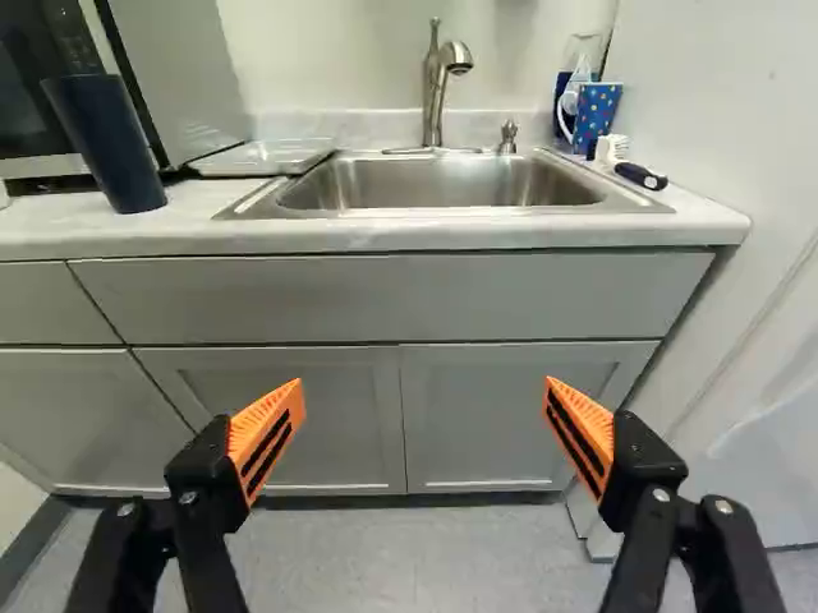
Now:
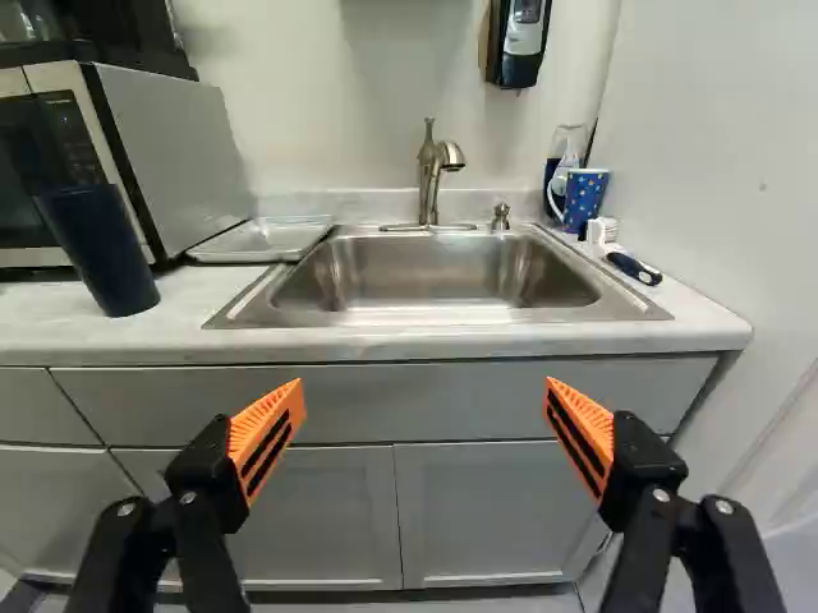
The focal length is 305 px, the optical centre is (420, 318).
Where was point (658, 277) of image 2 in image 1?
[663, 183]
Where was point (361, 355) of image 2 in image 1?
[366, 245]
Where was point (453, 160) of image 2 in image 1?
[460, 59]
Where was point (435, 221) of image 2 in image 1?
[439, 142]
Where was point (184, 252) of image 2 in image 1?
[187, 164]
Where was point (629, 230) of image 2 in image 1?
[639, 148]
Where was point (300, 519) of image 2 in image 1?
[313, 422]
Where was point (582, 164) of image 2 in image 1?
[595, 78]
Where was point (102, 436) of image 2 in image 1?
[123, 334]
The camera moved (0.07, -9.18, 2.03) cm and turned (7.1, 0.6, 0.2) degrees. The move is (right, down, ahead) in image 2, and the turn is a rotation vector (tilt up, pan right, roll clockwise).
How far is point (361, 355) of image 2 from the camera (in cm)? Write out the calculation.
In image 1: (366, 245)
Lens distortion: small
With the camera's turn undone = (366, 245) rotated by (-7.1, -0.6, -0.2) degrees = (364, 284)
Disparity in y = 284 - 355 = -71 px
Pixels from centre = 284 - 318 = -34 px
Depth = (focal length * move down - pixels from centre * move ahead) / disparity = (305 * (-9.18) - (-34) * 2.03) / (-71) = (-2799.9 - (-69.02)) / (-71) = -2730.88 / (-71) = 38.5 cm
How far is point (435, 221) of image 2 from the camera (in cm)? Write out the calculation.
In image 1: (439, 142)
Lens distortion: small
With the camera's turn undone = (439, 142) rotated by (-7.1, -0.6, -0.2) degrees = (434, 189)
Disparity in y = 189 - 221 = -32 px
Pixels from centre = 189 - 318 = -129 px
Depth = (focal length * move down - pixels from centre * move ahead) / disparity = (305 * (-9.18) - (-129) * 2.03) / (-32) = (-2799.9 - (-261.87)) / (-32) = -2538.03 / (-32) = 79.3 cm
